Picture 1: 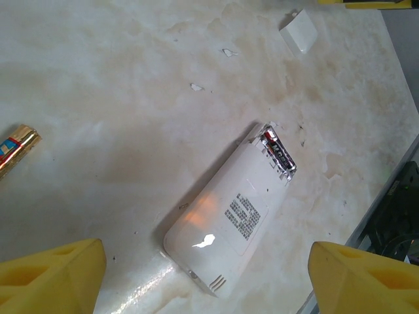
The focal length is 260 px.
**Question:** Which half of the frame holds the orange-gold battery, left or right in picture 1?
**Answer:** left

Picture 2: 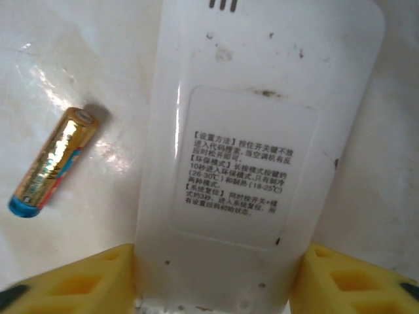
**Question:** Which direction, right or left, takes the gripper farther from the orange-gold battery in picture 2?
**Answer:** right

